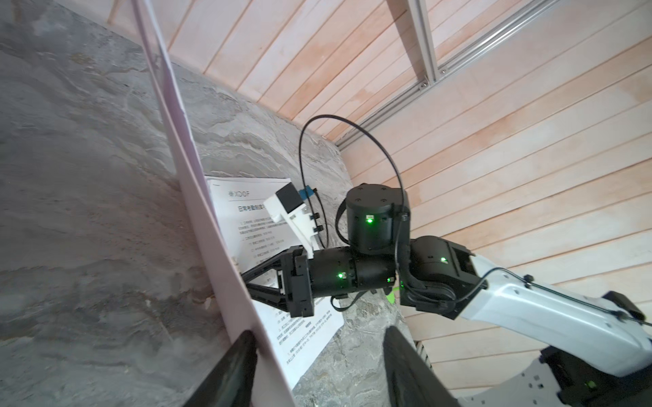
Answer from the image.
> I want the one farther from the camera, point (327, 290) or point (258, 254).
point (258, 254)
> Between point (195, 261) and point (485, 393), what's closest to the camera?
point (195, 261)
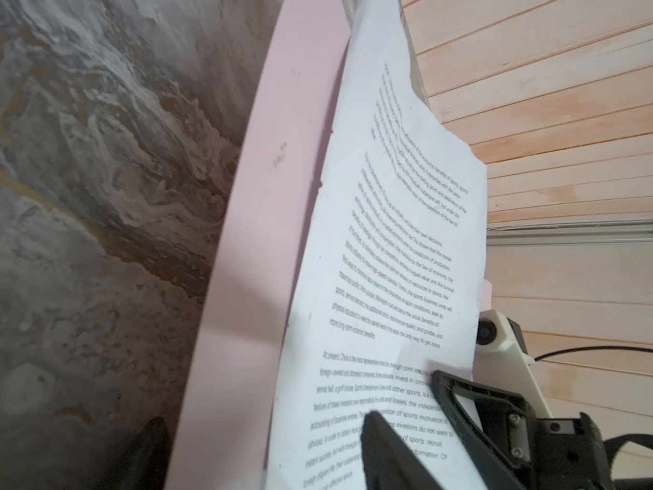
> I want the one farther from the camera, point (589, 397) or point (4, 381).
point (589, 397)
> Between point (340, 276) and point (501, 403), what's closest to the camera?
point (340, 276)
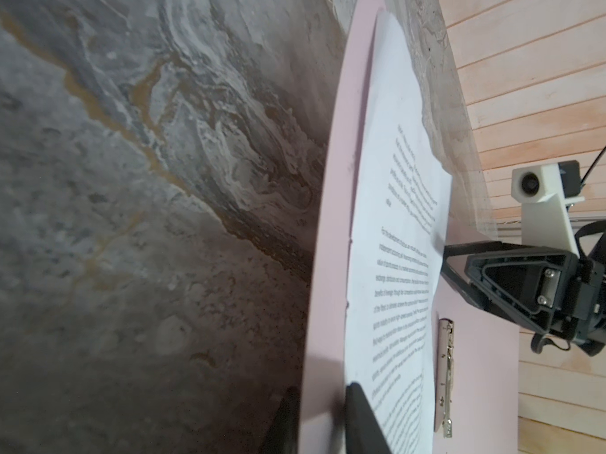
> I want the one farther from the camera, point (59, 402) or point (186, 189).
point (186, 189)
> Between point (584, 103) and point (70, 342), what's closest to the camera?
point (70, 342)
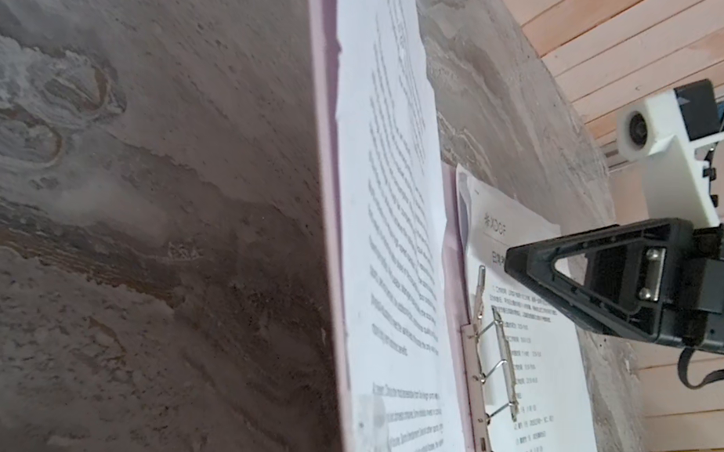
> I want the one farther from the camera, point (237, 78) or point (112, 185).
point (237, 78)
> Between point (577, 202) and point (656, 375), what's closest to the camera?
point (577, 202)
